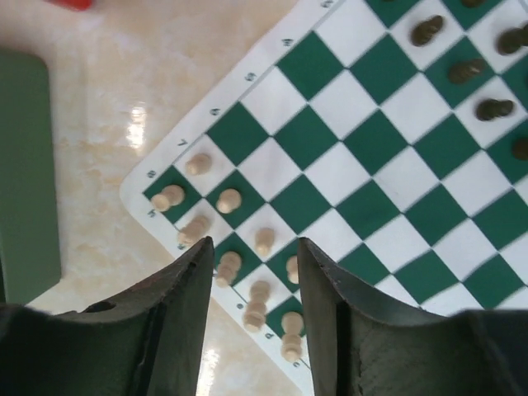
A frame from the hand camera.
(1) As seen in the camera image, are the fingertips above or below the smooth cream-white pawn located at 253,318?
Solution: Above.
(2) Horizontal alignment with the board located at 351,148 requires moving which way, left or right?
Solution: Right!
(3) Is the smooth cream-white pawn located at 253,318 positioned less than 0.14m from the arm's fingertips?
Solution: Yes.
